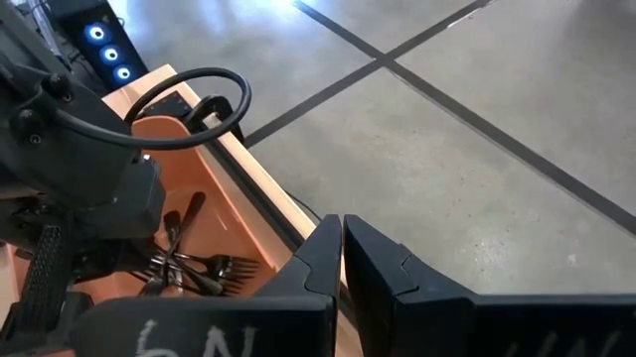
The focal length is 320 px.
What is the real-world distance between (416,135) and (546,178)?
561 millimetres

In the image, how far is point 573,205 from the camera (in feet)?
4.163

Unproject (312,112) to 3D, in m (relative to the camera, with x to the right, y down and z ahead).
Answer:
(-0.018, -0.331, 1.683)

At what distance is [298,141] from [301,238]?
1.228 metres

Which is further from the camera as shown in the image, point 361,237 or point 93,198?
point 93,198

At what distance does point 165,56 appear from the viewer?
2.110m

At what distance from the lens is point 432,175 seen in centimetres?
140.9

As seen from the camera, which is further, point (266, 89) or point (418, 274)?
point (266, 89)

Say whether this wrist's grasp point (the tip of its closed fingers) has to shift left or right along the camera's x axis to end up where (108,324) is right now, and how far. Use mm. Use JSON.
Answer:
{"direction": "left", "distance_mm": 32}

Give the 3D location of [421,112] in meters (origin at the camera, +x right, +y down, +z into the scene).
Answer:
(0.528, -0.318, 1.615)

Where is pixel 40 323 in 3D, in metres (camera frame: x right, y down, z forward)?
(-0.175, 0.094, 0.204)

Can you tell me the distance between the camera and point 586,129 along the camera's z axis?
146.9 cm

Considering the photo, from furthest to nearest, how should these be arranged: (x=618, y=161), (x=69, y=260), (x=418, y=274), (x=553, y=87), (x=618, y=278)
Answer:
(x=553, y=87) > (x=618, y=161) > (x=618, y=278) > (x=69, y=260) > (x=418, y=274)

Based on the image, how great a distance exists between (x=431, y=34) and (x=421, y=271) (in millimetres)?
2200

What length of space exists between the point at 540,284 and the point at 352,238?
1.344 metres

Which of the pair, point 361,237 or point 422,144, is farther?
point 422,144

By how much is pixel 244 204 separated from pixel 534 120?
5.262ft

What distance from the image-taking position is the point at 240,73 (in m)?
1.925

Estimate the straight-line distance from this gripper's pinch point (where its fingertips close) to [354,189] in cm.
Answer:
130.1

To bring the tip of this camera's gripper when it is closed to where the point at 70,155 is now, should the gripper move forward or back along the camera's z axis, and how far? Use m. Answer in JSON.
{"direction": "forward", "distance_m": 0.055}

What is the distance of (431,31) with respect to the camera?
6.478 feet

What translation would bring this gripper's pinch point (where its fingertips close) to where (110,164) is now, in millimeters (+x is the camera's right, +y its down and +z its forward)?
(-129, -26, 77)

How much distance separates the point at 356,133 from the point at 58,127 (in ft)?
4.810

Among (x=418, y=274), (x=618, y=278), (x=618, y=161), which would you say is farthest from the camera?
(x=618, y=161)

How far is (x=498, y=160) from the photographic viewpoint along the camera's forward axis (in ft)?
4.661

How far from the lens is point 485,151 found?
4.759 feet

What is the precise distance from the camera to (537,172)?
1.368 meters
